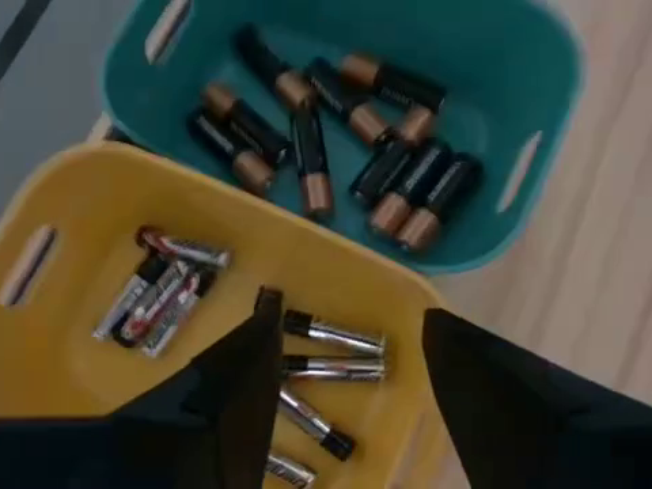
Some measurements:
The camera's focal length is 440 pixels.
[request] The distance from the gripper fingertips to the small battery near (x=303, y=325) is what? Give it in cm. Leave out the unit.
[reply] 7.3
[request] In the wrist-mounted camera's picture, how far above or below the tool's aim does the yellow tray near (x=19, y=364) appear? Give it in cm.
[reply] 4.0 down
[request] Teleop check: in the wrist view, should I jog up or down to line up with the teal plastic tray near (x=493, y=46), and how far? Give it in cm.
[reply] 7.1 up
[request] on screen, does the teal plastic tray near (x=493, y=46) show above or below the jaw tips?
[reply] above
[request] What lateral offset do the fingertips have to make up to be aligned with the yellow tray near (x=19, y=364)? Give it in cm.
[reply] 11.8 to the left
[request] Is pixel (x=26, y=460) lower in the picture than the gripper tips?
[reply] yes
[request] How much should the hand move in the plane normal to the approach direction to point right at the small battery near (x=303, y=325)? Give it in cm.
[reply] 1.4 to the left; 3.6 down
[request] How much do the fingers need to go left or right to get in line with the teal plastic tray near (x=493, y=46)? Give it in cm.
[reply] 5.9 to the right
